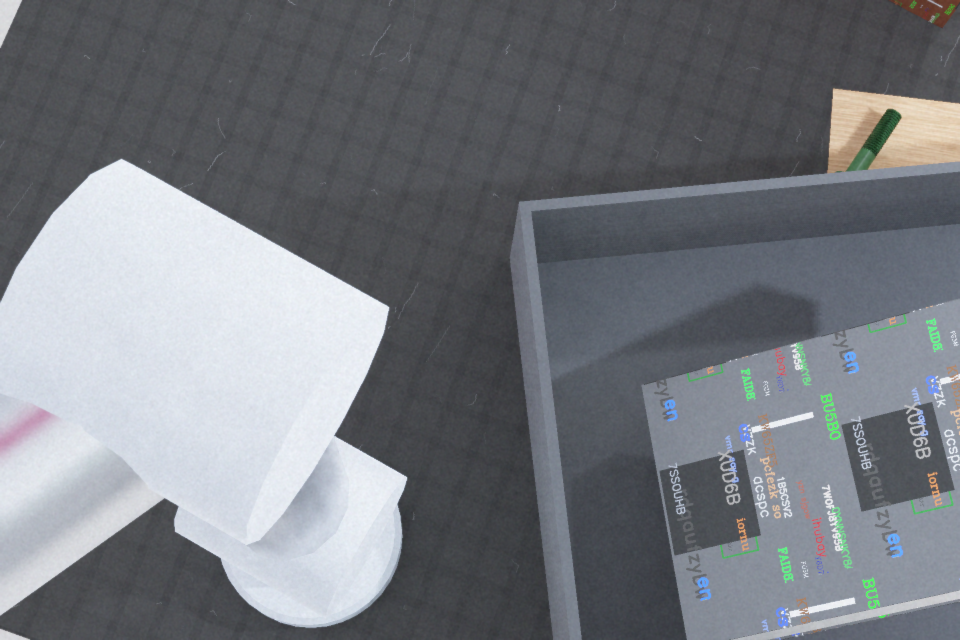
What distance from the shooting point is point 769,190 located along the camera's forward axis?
0.969m

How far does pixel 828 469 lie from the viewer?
92.5 centimetres

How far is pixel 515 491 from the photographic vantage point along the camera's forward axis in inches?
40.92

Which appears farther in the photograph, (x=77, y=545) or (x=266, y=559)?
(x=266, y=559)

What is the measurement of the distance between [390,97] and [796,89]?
27.7 cm

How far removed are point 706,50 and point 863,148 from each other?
0.416ft

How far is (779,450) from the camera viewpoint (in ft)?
3.086

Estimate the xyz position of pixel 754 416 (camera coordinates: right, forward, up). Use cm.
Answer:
(16.1, 95.4, -5.7)

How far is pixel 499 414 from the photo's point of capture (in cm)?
105.1

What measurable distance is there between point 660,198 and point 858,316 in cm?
19.2

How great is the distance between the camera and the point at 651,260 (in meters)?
1.075

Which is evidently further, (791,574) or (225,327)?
(791,574)

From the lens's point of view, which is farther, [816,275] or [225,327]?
[816,275]

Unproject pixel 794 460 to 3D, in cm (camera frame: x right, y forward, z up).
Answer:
(18.1, 93.5, -8.1)

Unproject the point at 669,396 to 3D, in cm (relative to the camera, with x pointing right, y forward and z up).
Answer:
(11.4, 98.0, -4.6)

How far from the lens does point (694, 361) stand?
3.477 feet

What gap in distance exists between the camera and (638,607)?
1.021 m

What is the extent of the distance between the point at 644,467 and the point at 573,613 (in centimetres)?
16.4

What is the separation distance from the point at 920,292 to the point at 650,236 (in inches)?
7.47

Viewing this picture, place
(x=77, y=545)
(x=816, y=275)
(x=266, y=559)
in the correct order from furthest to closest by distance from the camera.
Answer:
1. (x=816, y=275)
2. (x=266, y=559)
3. (x=77, y=545)

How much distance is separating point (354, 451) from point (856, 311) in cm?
38.6

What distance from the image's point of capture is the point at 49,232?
47.3 cm

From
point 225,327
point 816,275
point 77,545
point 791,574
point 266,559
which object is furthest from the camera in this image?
point 816,275
